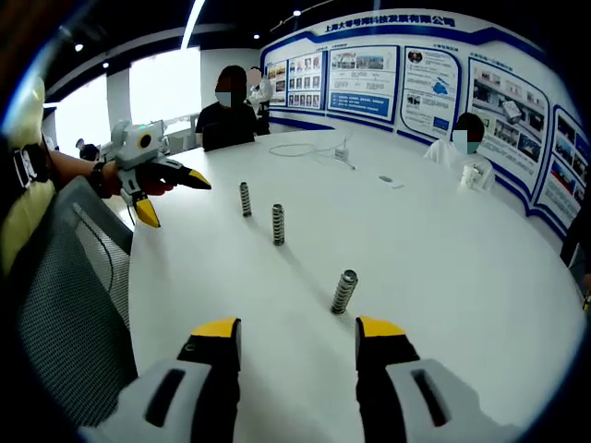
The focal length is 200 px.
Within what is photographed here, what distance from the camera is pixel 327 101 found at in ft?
8.328

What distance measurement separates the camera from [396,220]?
1.074 feet

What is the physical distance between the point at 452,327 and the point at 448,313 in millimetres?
21

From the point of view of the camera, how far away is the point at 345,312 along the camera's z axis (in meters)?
0.185

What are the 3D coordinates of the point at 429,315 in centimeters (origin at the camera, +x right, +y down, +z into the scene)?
(15.3, 10.2, 17.3)

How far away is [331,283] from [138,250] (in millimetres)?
301

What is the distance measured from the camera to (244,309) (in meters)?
0.184

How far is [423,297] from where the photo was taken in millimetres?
194

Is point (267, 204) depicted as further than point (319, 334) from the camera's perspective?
Yes

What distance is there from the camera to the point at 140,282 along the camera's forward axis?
0.190 m

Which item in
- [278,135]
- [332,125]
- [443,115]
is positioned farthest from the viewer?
[332,125]

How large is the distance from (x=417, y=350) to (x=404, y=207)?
0.983ft

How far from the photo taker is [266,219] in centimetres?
31.4

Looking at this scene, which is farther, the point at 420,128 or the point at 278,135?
the point at 420,128

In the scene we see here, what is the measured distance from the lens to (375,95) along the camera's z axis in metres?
1.857

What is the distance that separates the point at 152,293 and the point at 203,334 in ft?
0.565

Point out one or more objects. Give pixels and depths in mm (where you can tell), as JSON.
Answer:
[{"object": "window", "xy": [167, 88]}, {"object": "wall panels", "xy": [368, 70], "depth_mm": 1722}]

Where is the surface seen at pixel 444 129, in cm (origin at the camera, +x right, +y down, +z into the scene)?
(148.7, -100.3, 138.0)
